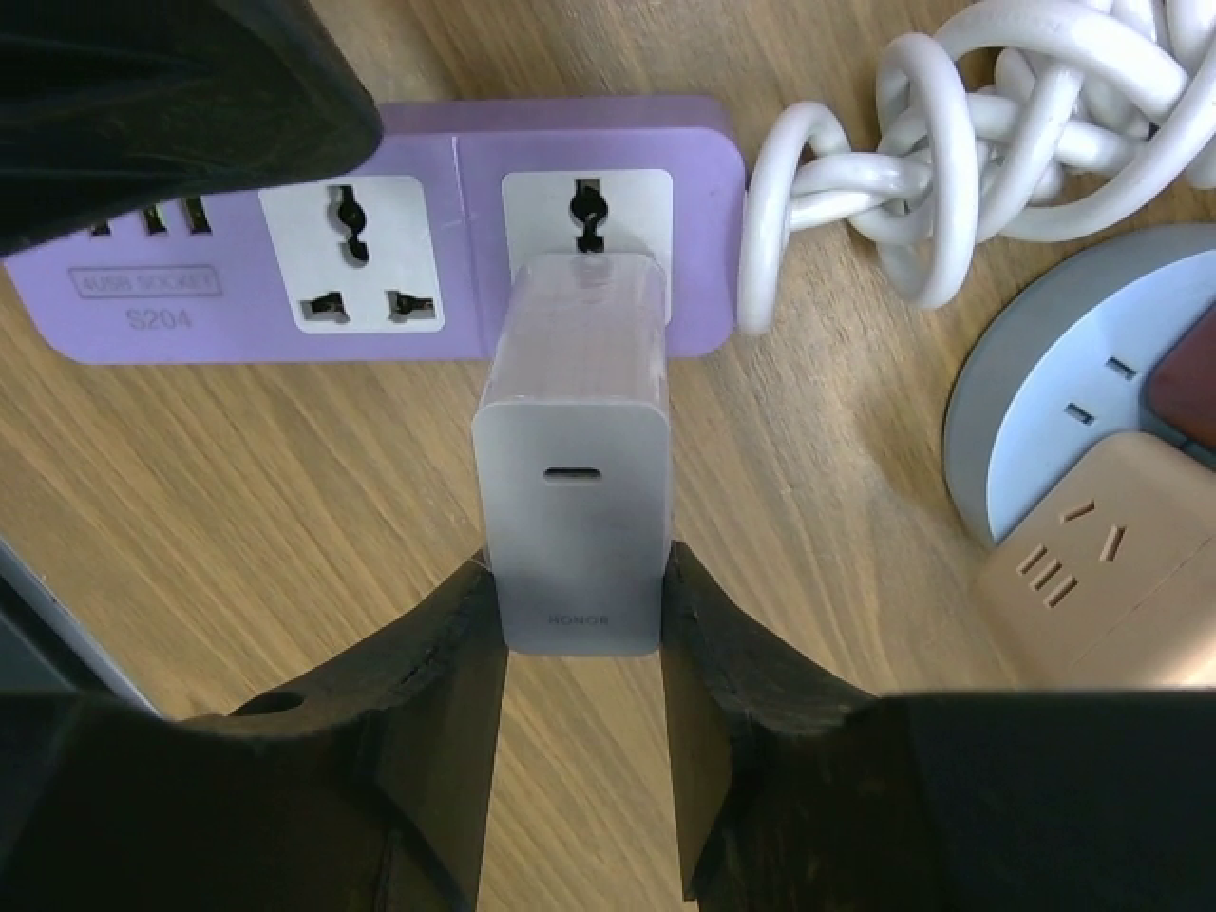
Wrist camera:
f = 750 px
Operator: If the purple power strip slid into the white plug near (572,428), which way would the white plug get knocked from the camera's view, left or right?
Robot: Right.
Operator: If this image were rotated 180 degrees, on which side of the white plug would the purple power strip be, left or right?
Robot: Right.
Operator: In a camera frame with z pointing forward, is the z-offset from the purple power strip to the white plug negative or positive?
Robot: Negative.
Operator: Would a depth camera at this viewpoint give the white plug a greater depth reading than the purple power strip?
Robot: No.
